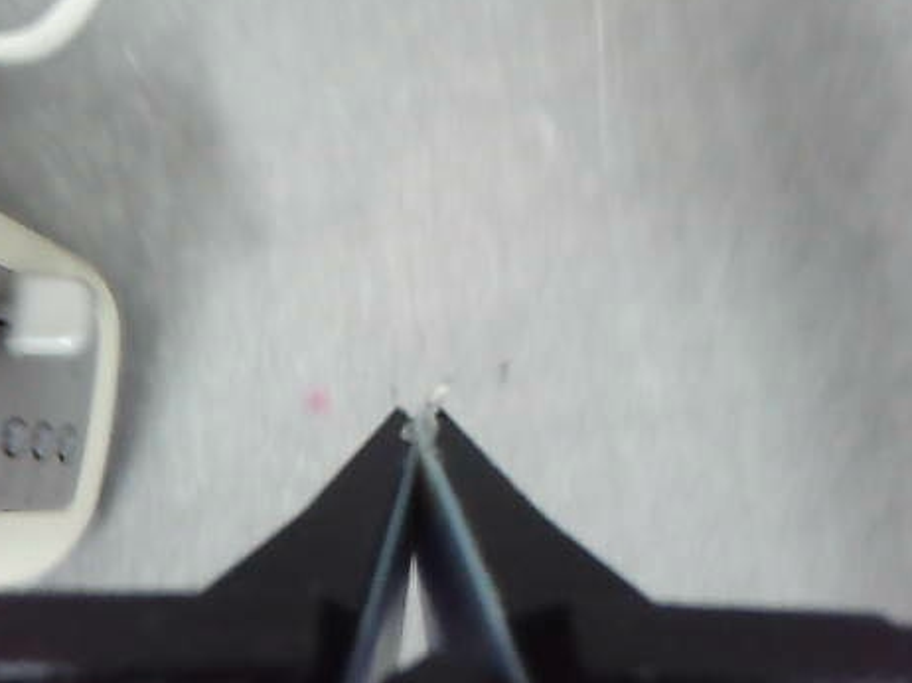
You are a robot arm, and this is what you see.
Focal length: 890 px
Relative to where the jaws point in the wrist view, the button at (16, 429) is 10 centimetres down.
